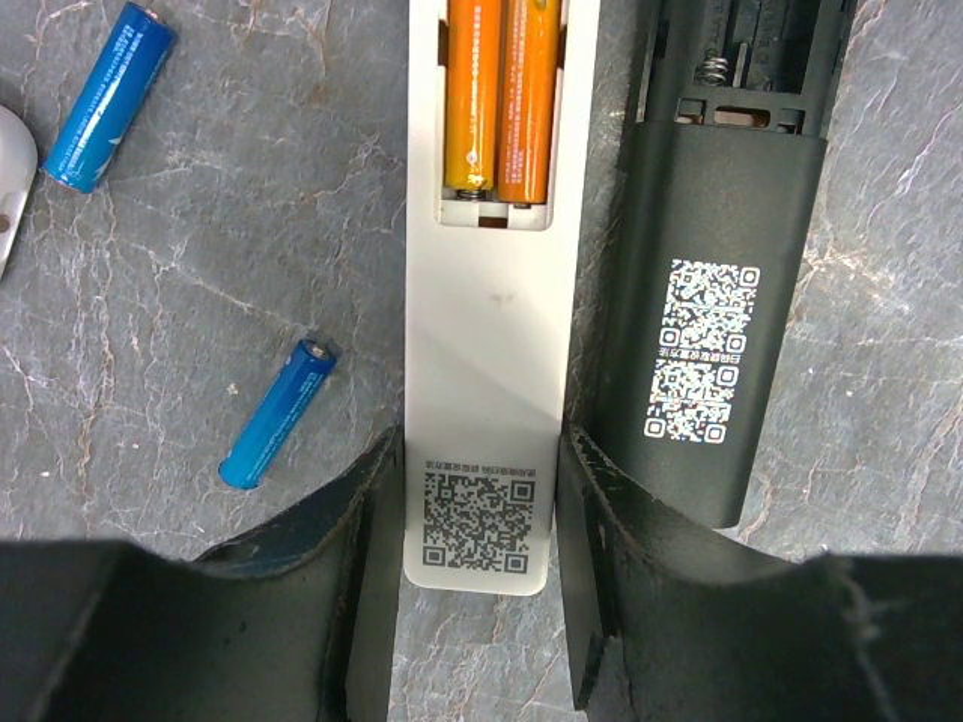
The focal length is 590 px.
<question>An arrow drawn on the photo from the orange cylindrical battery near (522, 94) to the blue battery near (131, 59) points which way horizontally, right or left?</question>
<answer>left</answer>
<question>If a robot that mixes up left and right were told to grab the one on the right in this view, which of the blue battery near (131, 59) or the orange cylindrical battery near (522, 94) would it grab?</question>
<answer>the blue battery</answer>
